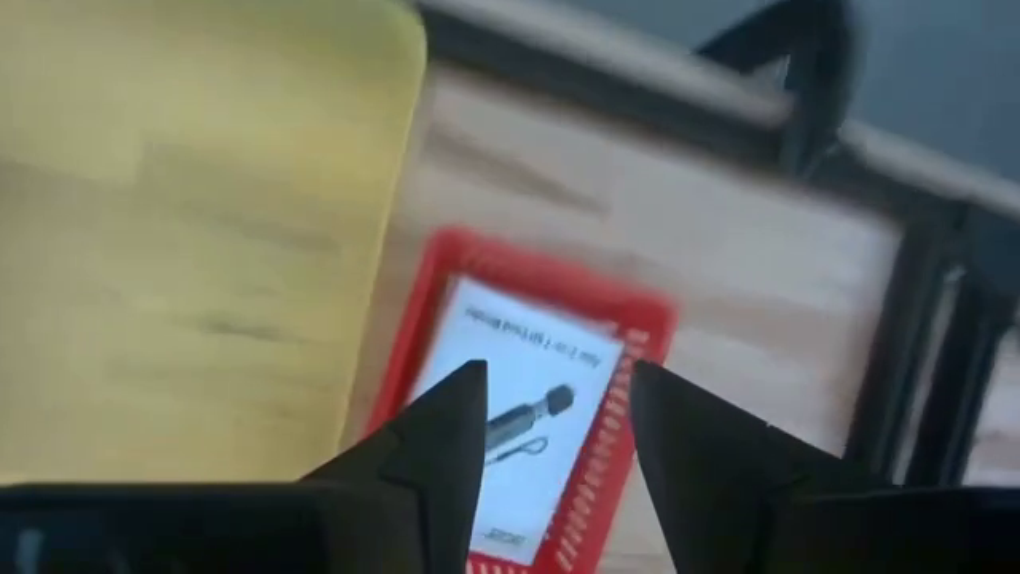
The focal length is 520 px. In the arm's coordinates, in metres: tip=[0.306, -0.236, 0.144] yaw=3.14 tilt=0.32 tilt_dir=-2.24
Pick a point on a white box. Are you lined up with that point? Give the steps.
White box: pixel (547, 356)
Where the gripper would land: (480, 303)
Gap right in the picture ≈ 0.031 m
Gap up in the picture ≈ -0.025 m
Picture right, in the arm's axes = (cos(yaw), sin(yaw)) = (cos(3.14), sin(3.14)) = (-1.000, 0.002)
Picture up, in the arm's axes = (-sin(yaw), cos(yaw)) = (-0.002, -1.000)
Move = gap right × picture right + gap up × picture up = 0.031 × (-1.000, 0.002) + (-0.025) × (-0.002, -1.000) = (-0.031, 0.025) m
Goal = tip + move = (0.306, -0.236) + (-0.031, 0.025) = (0.275, -0.211) m
Length of the move = √((-0.031)² + 0.025²) = 0.040 m
Lined up (within 0.02 m)? 0.040 ≥ 0.02, so no
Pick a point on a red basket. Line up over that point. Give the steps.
Red basket: pixel (526, 273)
Where the gripper would land: (480, 303)
Gap right in the picture ≈ 0.019 m
Gap up in the picture ≈ 0.014 m
Picture right, in the arm's axes = (cos(yaw), sin(yaw)) = (cos(3.14), sin(3.14)) = (-1.000, 0.002)
Picture up, in the arm's axes = (-sin(yaw), cos(yaw)) = (-0.002, -1.000)
Move = gap right × picture right + gap up × picture up = 0.019 × (-1.000, 0.002) + 0.014 × (-0.002, -1.000) = (-0.019, -0.014) m
Goal = tip + move = (0.306, -0.236) + (-0.019, -0.014) = (0.287, -0.250) m
Length of the move = √((-0.019)² + (-0.014)²) = 0.024 m
Lined up before the move (within 0.02 m)? 0.024 ≥ 0.02, so no
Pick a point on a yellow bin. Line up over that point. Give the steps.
Yellow bin: pixel (207, 114)
Where the gripper would land: (480, 303)
Gap right in the picture ≈ -0.116 m
Gap up in the picture ≈ 0.084 m
Picture right, in the arm's axes = (cos(yaw), sin(yaw)) = (cos(3.14), sin(3.14)) = (-1.000, 0.002)
Picture up, in the arm's axes = (-sin(yaw), cos(yaw)) = (-0.002, -1.000)
Move = gap right × picture right + gap up × picture up = -0.116 × (-1.000, 0.002) + 0.084 × (-0.002, -1.000) = (0.116, -0.084) m
Goal = tip + move = (0.306, -0.236) + (0.116, -0.084) = (0.422, -0.320) m
Length of the move = √(0.116² + (-0.084)²) = 0.143 m
Lined up before the move (within 0.02 m)? 0.143 ≥ 0.02, so no
